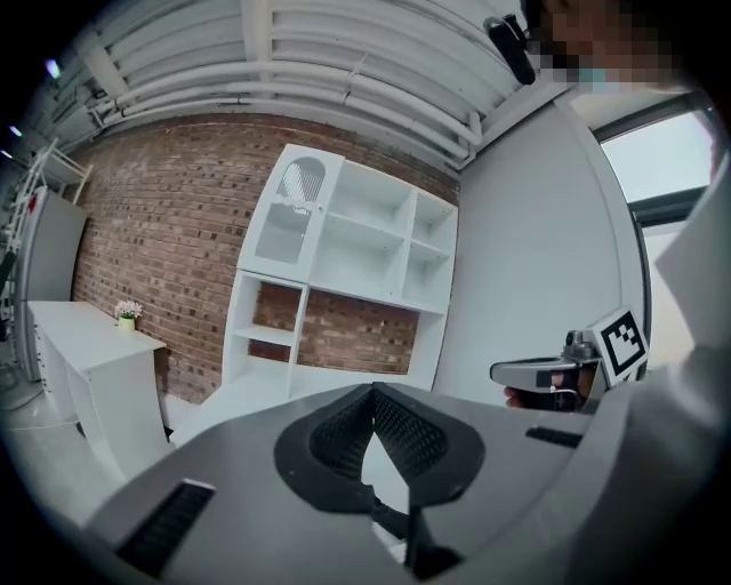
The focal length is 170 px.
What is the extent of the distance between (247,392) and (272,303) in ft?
1.562

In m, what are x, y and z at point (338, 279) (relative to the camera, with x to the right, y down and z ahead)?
(-0.163, -0.079, 0.928)

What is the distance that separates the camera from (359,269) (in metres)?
0.964

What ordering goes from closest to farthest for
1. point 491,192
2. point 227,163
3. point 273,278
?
point 273,278 < point 227,163 < point 491,192

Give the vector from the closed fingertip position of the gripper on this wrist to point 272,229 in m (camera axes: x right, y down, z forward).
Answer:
(-0.397, -0.316, 0.510)

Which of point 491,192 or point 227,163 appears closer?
point 227,163

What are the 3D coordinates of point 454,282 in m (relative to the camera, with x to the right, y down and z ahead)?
(0.658, -0.086, 1.246)

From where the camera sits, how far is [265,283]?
874 millimetres

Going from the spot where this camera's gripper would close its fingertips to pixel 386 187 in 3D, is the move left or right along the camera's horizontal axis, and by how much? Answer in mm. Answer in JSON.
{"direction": "right", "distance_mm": 91}

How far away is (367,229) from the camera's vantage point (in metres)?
0.769

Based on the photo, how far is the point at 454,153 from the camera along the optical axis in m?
0.995

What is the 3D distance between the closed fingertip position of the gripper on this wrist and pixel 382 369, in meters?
1.061

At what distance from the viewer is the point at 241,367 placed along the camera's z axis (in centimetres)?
68.8

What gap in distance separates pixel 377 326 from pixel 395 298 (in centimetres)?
35.2

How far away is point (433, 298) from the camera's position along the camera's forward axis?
933mm

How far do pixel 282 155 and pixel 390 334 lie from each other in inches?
45.20

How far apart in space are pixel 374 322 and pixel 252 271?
2.375 feet

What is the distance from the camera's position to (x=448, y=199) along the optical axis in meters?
1.254

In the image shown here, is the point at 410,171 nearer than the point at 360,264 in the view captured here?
No

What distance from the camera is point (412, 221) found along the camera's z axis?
2.654 feet

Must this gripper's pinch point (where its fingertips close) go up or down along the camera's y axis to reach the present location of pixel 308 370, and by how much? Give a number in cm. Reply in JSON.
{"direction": "down", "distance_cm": 35.9}

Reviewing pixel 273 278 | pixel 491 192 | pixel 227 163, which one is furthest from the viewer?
pixel 491 192

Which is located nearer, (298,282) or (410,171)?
(298,282)

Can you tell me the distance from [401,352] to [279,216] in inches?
41.15

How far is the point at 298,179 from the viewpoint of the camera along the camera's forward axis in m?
0.645

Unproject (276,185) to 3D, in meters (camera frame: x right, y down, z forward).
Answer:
(-0.393, -0.466, 0.618)

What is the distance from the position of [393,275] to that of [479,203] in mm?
968
